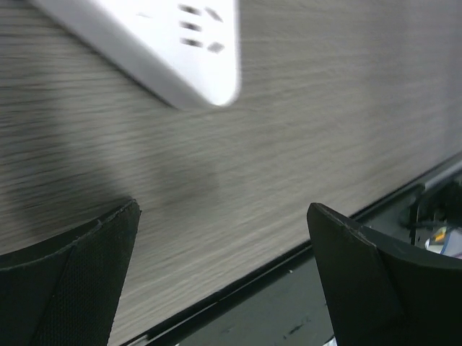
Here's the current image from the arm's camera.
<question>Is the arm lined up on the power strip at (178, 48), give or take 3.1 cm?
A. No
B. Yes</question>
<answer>A</answer>
